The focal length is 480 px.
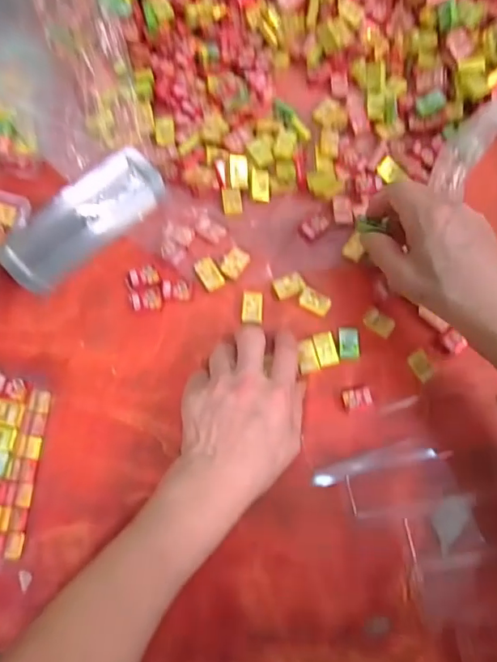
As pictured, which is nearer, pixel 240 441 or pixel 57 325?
pixel 240 441

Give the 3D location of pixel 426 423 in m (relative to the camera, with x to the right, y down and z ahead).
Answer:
(0.146, 0.076, 0.392)

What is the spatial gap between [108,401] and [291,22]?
395mm

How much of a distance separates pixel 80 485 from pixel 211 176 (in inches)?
10.97

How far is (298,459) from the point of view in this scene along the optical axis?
0.366 metres

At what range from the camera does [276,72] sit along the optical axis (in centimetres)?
47.0

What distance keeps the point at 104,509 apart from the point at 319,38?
18.49 inches

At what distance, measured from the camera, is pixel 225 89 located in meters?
0.443

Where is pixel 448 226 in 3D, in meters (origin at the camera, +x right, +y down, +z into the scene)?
(0.130, -0.068, 0.310)

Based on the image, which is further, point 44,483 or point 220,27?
point 220,27

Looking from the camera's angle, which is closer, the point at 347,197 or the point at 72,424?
the point at 72,424

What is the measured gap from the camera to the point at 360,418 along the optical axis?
38.2 cm

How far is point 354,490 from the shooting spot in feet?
1.188

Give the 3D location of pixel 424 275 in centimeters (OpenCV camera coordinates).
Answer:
(11.7, -3.7, 31.8)

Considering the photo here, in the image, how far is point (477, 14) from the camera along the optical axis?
44.5 centimetres

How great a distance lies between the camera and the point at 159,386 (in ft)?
1.272

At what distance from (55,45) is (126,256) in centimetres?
19.4

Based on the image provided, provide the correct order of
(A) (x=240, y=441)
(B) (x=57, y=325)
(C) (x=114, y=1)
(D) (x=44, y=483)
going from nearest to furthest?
1. (A) (x=240, y=441)
2. (D) (x=44, y=483)
3. (B) (x=57, y=325)
4. (C) (x=114, y=1)

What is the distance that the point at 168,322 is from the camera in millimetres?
401

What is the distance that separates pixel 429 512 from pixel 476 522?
6.7 centimetres

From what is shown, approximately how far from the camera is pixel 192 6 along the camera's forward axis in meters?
0.449

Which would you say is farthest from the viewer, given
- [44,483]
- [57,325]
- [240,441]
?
[57,325]

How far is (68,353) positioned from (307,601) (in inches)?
10.43
